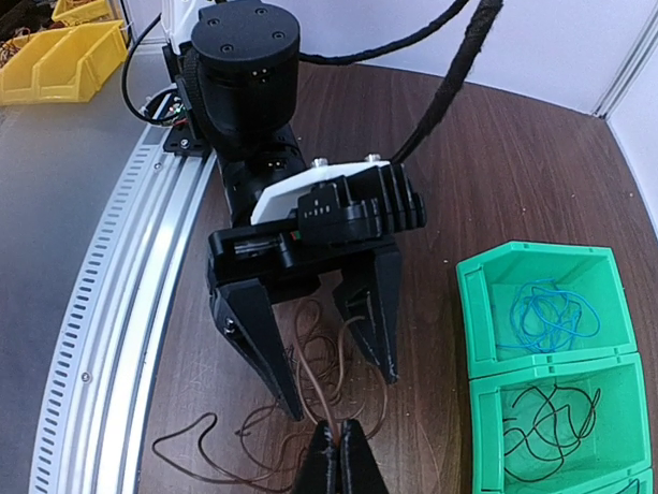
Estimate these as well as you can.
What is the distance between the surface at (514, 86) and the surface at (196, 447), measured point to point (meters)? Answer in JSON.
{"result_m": 0.777}
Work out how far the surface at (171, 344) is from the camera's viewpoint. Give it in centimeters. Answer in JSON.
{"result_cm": 33.1}
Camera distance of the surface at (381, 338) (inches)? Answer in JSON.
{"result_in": 7.9}
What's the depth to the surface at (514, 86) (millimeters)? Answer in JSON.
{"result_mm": 614}
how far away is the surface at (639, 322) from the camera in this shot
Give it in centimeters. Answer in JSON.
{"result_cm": 36.4}
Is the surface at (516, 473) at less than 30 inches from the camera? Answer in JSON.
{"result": true}
